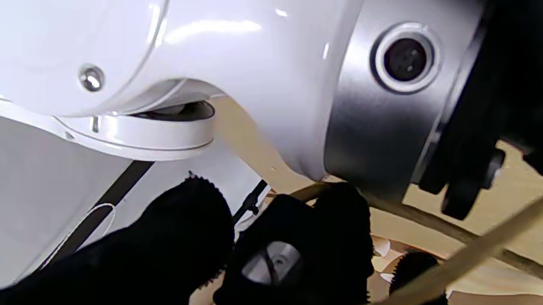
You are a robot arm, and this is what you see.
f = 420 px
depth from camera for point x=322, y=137 9.5 cm
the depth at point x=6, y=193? 81.6 cm
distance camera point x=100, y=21 9.0 cm
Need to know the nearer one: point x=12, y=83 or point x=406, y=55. point x=406, y=55
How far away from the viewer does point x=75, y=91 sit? 9.8 cm
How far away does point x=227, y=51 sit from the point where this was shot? 8.9 cm
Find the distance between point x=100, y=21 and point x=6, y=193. 89.0 cm
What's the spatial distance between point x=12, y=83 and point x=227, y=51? 5.9 cm
